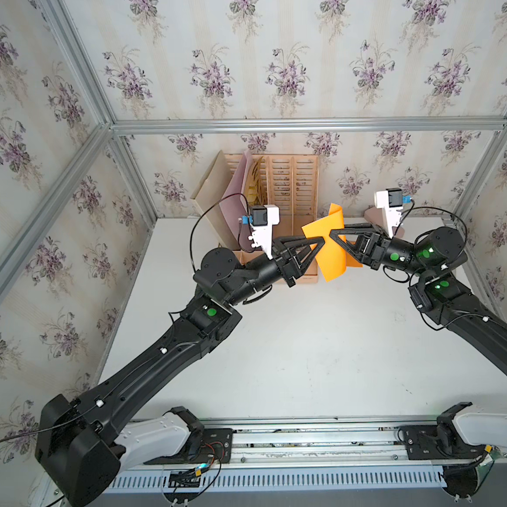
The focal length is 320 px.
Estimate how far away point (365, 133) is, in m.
1.029
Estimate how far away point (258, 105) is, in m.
0.955
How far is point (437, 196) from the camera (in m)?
1.217
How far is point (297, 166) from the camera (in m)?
1.077
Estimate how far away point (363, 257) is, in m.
0.585
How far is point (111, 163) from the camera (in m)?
1.011
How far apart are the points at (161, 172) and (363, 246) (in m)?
0.845
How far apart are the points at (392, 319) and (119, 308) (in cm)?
85.9
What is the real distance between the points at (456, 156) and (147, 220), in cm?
114.6
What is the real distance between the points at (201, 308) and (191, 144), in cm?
70.1
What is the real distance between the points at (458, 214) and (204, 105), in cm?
99.5
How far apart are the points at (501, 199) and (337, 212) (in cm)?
73.0
